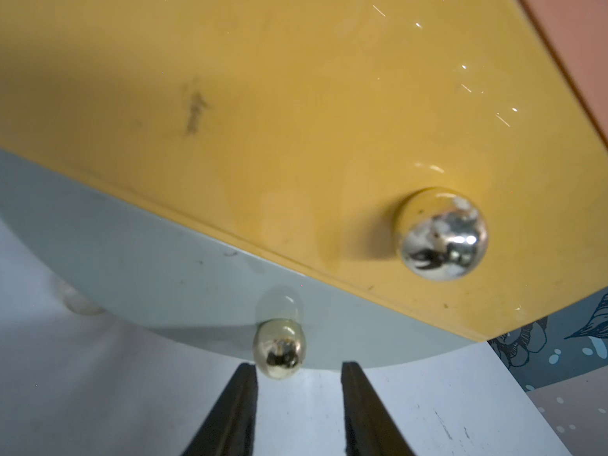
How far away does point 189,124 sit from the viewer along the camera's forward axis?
2.11 inches

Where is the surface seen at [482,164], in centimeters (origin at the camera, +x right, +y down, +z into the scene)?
(4.4, -1.5, 6.5)

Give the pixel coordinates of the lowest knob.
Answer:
[280, 353]

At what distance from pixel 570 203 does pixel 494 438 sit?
30.3 cm

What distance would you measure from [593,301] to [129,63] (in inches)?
22.27

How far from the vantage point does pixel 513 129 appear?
0.202 ft

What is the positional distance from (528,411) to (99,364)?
1.549 feet

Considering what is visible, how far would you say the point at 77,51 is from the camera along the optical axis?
4.8 cm

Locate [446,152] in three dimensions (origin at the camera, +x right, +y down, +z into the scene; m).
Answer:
(0.034, -0.017, 0.062)

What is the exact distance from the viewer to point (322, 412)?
0.174 meters

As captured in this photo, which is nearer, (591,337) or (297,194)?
(297,194)

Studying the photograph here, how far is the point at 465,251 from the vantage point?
0.061 m

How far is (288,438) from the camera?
0.498ft

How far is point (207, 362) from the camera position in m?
0.149

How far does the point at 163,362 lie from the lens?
136mm

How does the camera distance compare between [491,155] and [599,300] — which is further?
[599,300]

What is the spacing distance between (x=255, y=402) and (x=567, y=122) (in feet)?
0.388

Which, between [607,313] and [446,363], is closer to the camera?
[446,363]
